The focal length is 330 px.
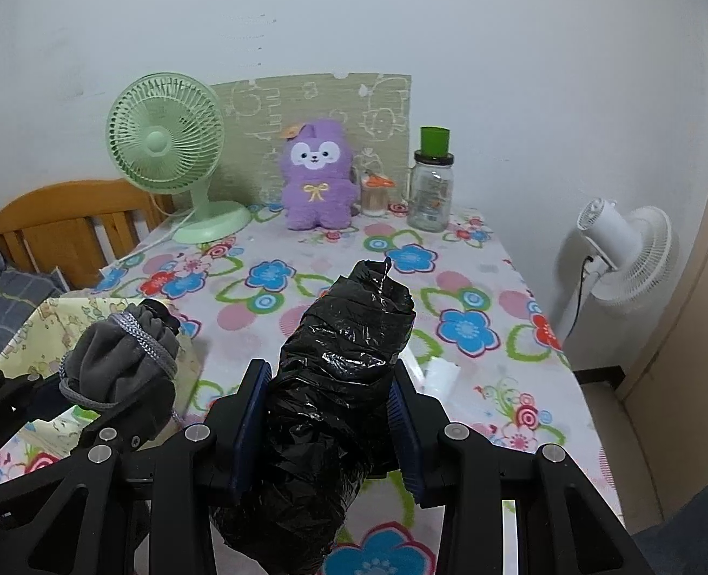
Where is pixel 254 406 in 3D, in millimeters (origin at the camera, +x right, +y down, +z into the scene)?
(-28, 35, 89)

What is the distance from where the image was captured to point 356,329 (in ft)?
0.34

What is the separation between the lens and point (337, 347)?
10.4 centimetres

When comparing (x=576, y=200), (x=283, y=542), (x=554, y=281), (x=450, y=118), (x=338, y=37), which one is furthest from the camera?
(x=554, y=281)

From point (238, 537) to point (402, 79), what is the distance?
0.70 m

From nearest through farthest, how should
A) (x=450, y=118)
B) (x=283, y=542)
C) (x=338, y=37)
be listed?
(x=283, y=542) → (x=338, y=37) → (x=450, y=118)

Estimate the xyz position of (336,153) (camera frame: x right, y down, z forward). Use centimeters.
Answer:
(-3.0, -24.7, 58.2)

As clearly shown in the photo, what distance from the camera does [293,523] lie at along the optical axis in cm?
7.3

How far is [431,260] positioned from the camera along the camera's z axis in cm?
51.7

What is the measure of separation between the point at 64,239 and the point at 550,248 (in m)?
1.40

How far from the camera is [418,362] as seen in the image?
1.146 ft

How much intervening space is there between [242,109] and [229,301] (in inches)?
16.95

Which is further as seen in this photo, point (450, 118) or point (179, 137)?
point (450, 118)

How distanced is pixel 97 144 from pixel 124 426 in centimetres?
86.6

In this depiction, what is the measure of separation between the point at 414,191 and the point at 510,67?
0.37 meters

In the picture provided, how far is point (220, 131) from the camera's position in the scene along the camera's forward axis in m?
0.46

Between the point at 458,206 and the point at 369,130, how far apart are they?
0.847 ft

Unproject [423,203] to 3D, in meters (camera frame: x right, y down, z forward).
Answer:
(0.125, -0.149, 0.570)

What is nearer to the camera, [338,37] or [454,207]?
[338,37]

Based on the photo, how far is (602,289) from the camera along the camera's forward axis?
612 millimetres

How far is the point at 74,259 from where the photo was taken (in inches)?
30.25

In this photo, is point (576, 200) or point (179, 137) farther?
point (576, 200)

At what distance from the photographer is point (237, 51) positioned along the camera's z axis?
0.52 metres
